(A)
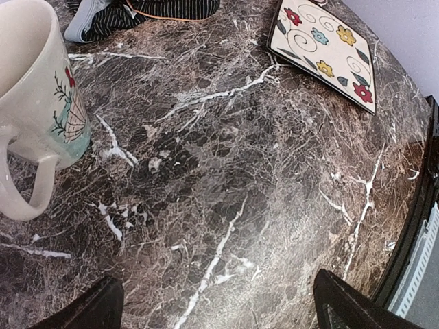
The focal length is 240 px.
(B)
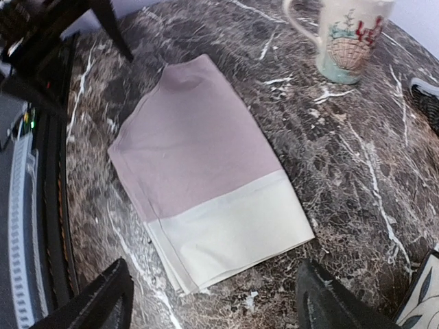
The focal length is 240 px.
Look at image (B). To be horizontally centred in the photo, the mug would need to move left.
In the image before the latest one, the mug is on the left.
